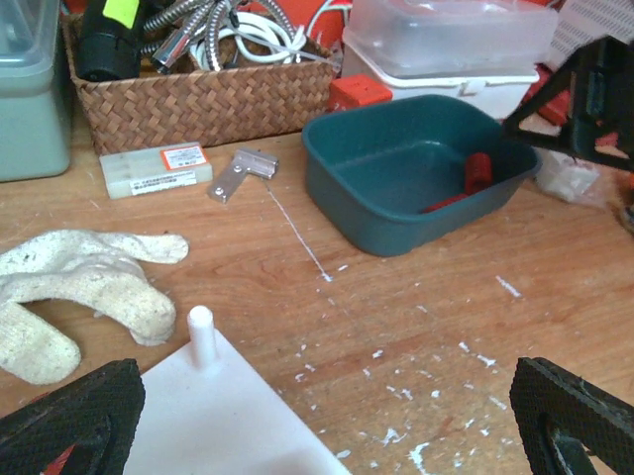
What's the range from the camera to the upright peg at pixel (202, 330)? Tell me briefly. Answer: The upright peg at pixel (202, 330) sits 21.4 centimetres from the camera.
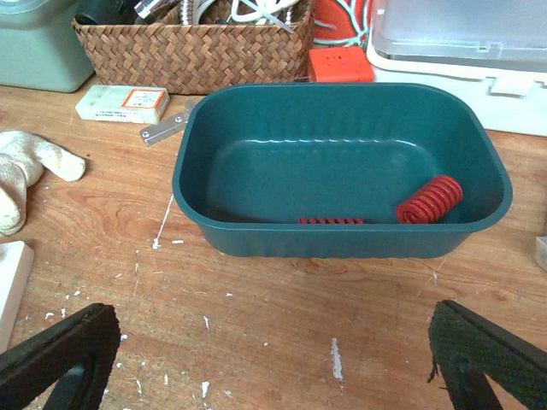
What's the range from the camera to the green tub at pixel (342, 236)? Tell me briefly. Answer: The green tub at pixel (342, 236) sits 22.1 centimetres from the camera.
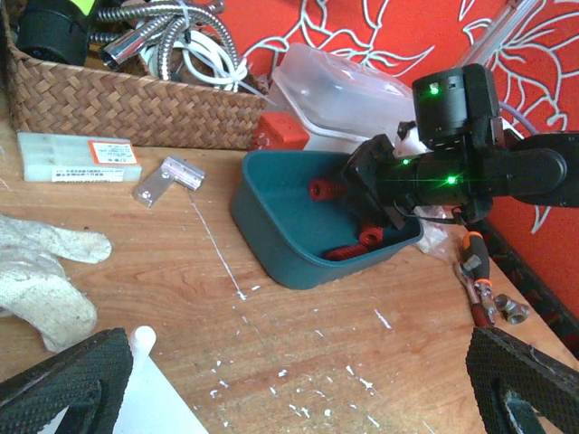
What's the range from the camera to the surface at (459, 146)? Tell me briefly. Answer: The surface at (459, 146) sits 32.1 centimetres from the camera.
